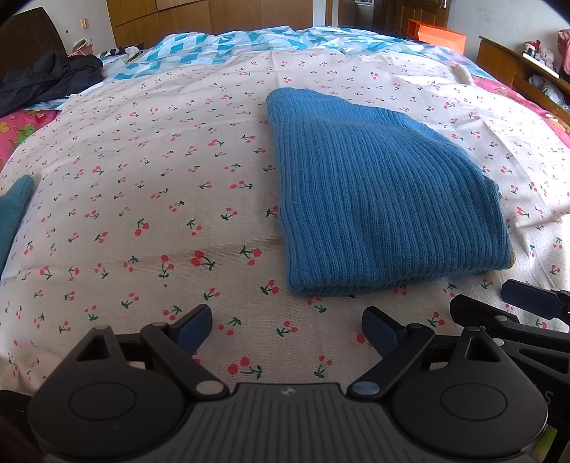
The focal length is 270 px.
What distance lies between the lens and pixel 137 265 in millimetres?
182

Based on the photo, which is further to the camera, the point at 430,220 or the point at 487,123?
the point at 487,123

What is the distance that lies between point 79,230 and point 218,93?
0.994 ft

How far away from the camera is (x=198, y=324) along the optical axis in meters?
0.121

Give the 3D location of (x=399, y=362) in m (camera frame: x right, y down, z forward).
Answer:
(0.033, 0.033, 0.067)

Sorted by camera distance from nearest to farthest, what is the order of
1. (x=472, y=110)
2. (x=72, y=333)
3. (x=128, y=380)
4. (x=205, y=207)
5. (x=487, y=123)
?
1. (x=128, y=380)
2. (x=72, y=333)
3. (x=205, y=207)
4. (x=487, y=123)
5. (x=472, y=110)

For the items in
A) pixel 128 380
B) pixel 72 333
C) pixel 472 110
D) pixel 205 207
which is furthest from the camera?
pixel 472 110

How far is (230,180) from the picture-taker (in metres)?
0.230

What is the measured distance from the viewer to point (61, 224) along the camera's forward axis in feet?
0.668

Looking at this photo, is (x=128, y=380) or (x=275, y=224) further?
(x=275, y=224)

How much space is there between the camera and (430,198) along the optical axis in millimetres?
157

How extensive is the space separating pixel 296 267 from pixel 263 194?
8.9 centimetres

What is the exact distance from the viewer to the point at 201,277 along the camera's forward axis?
0.179 m

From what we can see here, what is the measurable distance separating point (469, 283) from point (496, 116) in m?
0.407

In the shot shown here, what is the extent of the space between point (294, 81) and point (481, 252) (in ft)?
1.296

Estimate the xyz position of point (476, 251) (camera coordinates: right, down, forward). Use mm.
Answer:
(123, 3, 141)

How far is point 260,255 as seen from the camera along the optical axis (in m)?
0.188

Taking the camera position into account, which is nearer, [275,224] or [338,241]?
[338,241]

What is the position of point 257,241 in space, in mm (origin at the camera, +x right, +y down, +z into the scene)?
(-22, -5, 193)

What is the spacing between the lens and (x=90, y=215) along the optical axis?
0.213 metres

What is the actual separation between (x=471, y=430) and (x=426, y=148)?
0.667 feet

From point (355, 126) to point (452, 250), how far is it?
0.126 metres

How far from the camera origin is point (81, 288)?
16.3cm
